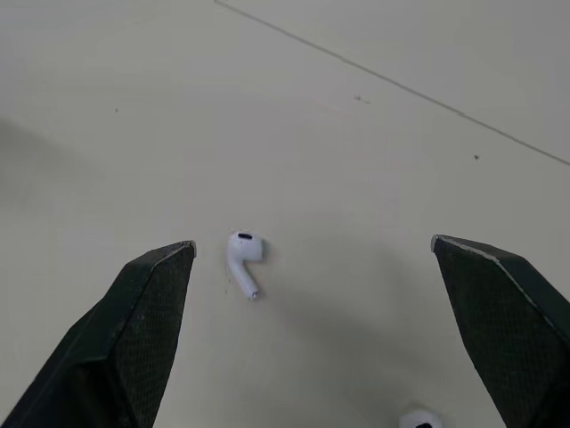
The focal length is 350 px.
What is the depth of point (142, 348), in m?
0.066
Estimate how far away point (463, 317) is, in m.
0.085
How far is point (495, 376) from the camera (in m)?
0.072
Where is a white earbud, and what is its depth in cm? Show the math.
Pixel: (242, 260)
Edges: (240, 288), (248, 233)
Apparent span = √((248 − 240)² + (288 − 233)²) = 56 px
Real span ≈ 2.7 cm
Depth = focal length × real span / apparent span = 350 × 2.7 / 56 = 16.9 cm
